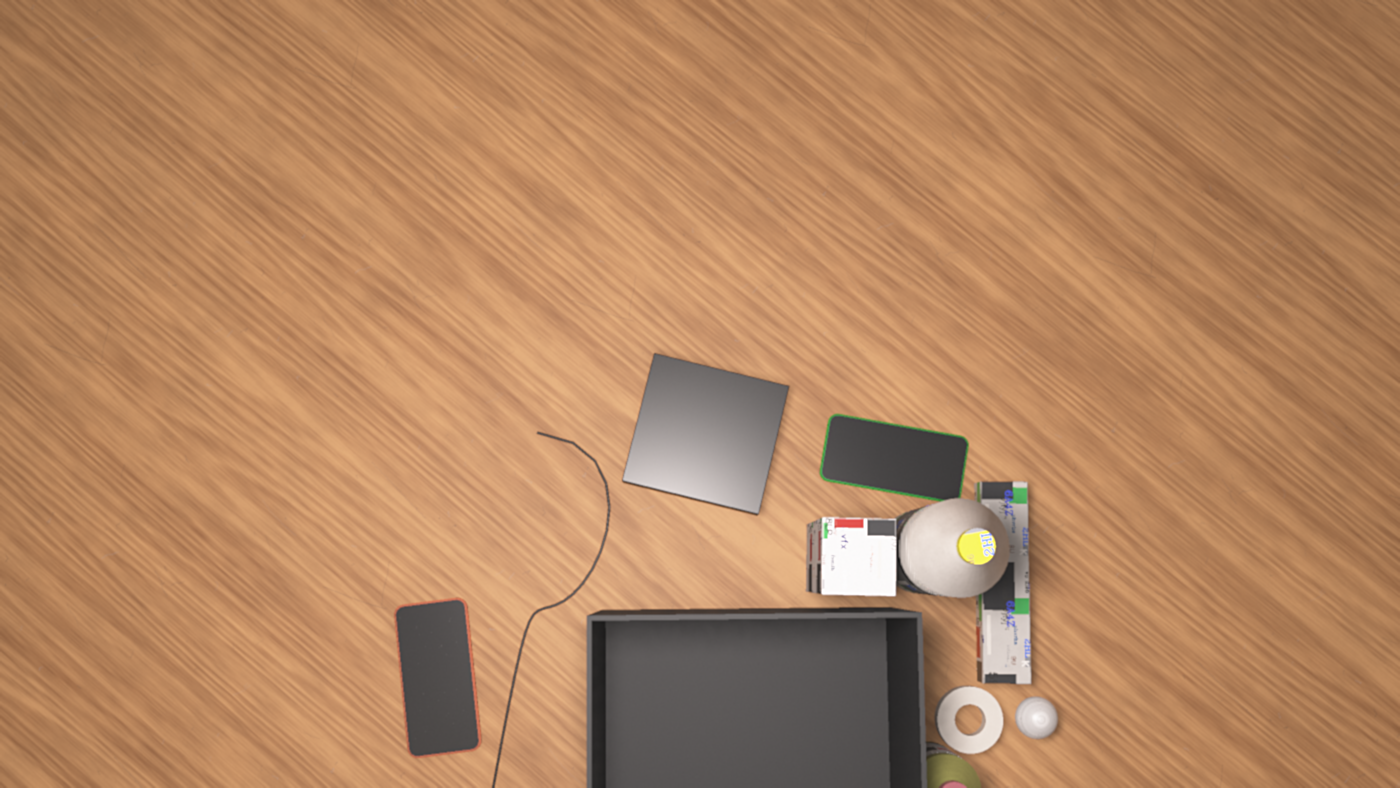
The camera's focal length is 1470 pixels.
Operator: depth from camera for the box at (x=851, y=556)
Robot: 1.35 meters
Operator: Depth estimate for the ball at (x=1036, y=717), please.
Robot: 1.48 meters
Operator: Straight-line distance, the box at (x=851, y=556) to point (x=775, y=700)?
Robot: 0.25 meters
